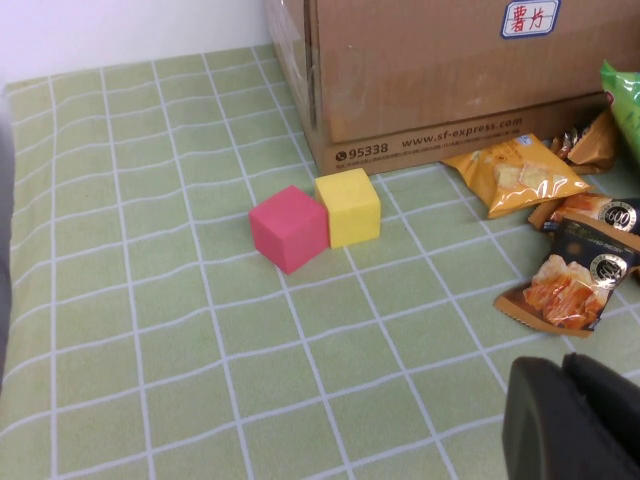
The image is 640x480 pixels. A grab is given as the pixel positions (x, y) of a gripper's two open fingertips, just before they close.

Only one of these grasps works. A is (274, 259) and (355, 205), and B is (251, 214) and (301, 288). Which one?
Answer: B

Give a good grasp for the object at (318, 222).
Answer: [[228, 240], [313, 277]]

